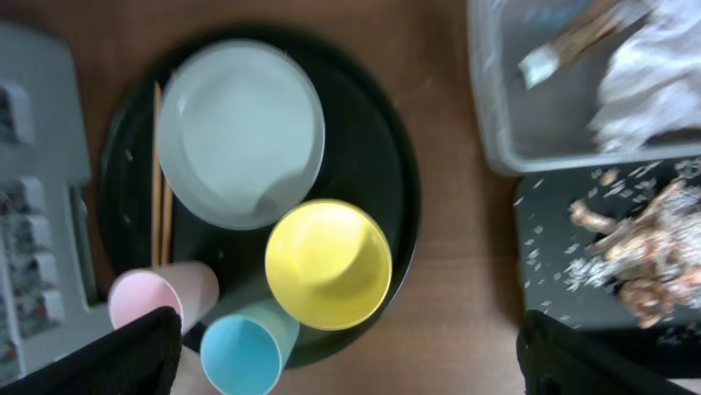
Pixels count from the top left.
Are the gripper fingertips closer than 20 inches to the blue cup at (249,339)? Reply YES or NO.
YES.
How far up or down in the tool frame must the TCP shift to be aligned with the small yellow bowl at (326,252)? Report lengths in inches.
Down 5.4 inches.
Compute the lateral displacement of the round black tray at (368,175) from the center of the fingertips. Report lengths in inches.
Right 0.8 inches.
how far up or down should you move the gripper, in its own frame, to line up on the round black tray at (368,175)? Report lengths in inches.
Down 2.3 inches.
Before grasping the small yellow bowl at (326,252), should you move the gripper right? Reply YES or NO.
NO.
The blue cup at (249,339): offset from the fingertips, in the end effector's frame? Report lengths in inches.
Left 4.0 inches, down 8.4 inches, forward 7.8 inches.
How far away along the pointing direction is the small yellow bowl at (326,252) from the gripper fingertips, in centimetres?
Approximately 24.4 centimetres.
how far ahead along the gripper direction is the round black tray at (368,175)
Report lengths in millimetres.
Approximately 267 millimetres.
